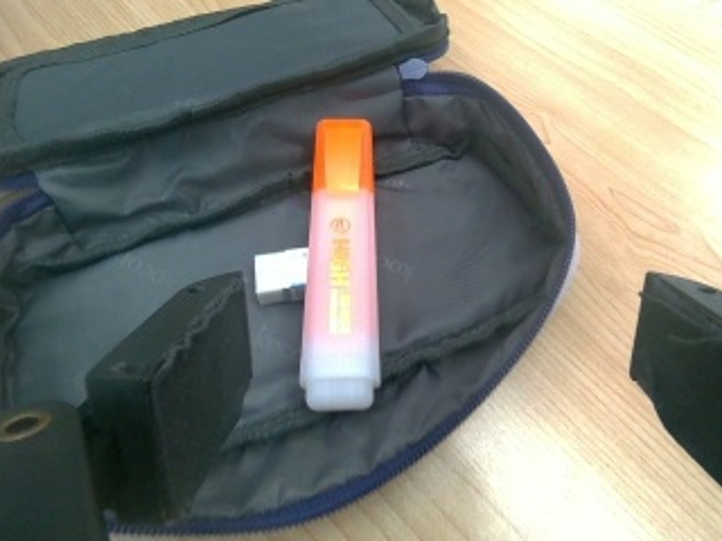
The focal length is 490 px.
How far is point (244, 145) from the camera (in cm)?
20.9
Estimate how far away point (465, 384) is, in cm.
16.0
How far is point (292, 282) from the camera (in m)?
0.182
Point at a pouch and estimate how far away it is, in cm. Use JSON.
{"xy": [147, 125], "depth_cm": 19.1}
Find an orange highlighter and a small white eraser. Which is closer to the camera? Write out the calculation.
Orange highlighter: pixel (341, 309), depth ≈ 16.0 cm
Small white eraser: pixel (280, 264), depth ≈ 18.5 cm
Compare the depths: 16.0 < 18.5
Closer to the camera: orange highlighter
